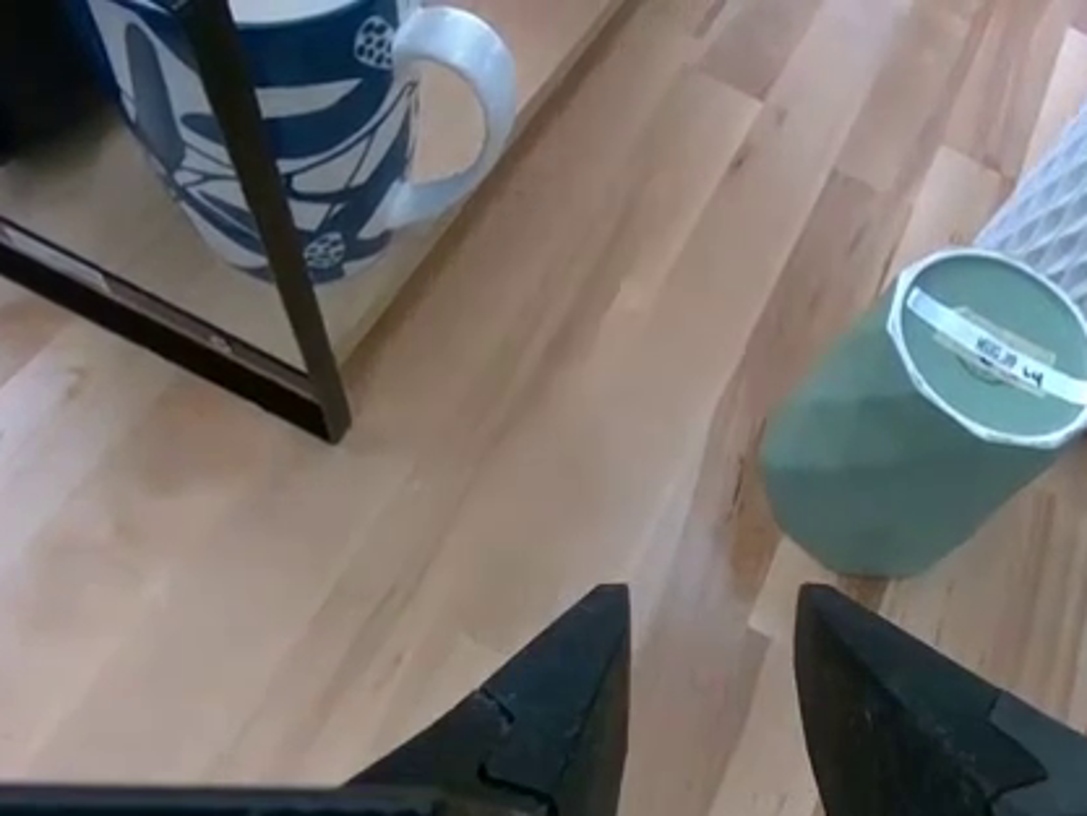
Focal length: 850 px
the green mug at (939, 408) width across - 0.070 m
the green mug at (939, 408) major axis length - 0.122 m
